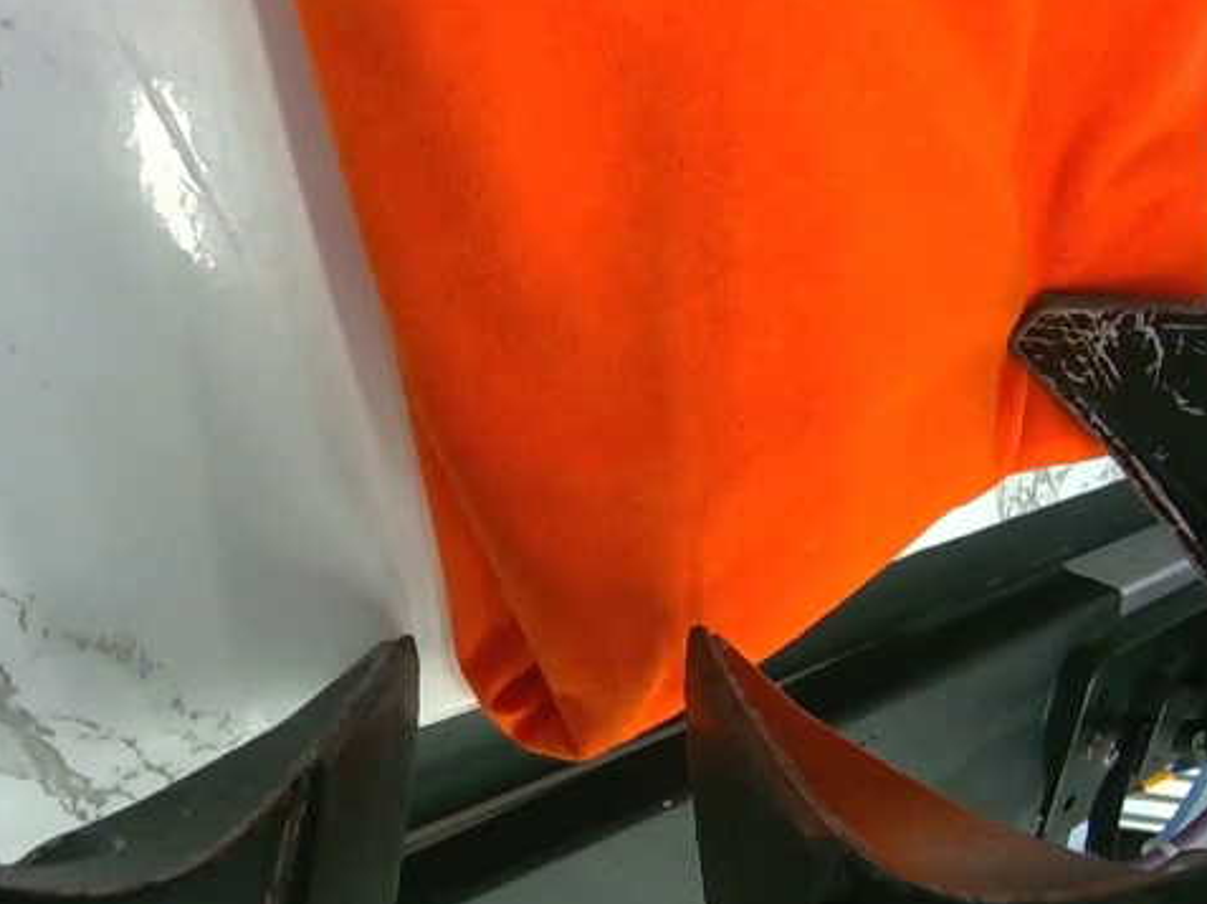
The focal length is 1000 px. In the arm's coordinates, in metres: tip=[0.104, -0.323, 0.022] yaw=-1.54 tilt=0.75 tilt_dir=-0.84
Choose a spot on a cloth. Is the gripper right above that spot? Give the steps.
Cloth: at (719, 206)
Going straight down, the gripper lands at: (527, 651)
Error right in the picture ≈ 0.033 m
Error up in the picture ≈ 0.063 m
Picture right, in the arm's axes = (cos(yaw), sin(yaw)) = (cos(-1.54), sin(-1.54)) = (0.031, -1.000)
Picture up, in the arm's axes = (-sin(yaw), cos(yaw)) = (1.000, 0.031)
Move = error right * picture right + error up * picture up = 0.033 * (0.031, -1.000) + 0.063 * (1.000, 0.031) = (0.064, -0.031) m
Goal = tip + move = (0.104, -0.323) + (0.064, -0.031) = (0.168, -0.354) m
Length of the move = sqrt(0.064^2 + (-0.031)^2) = 0.071 m
Lined up (within 0.02 m)? 0.071 >= 0.02, so no
